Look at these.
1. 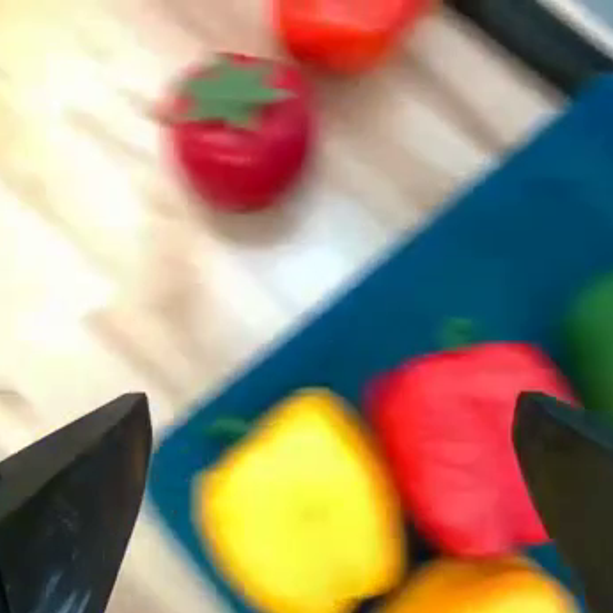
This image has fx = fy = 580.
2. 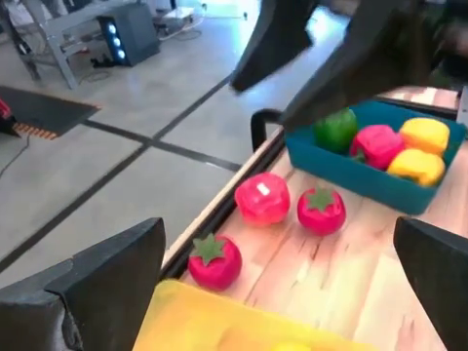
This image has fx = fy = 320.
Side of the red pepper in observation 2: right.
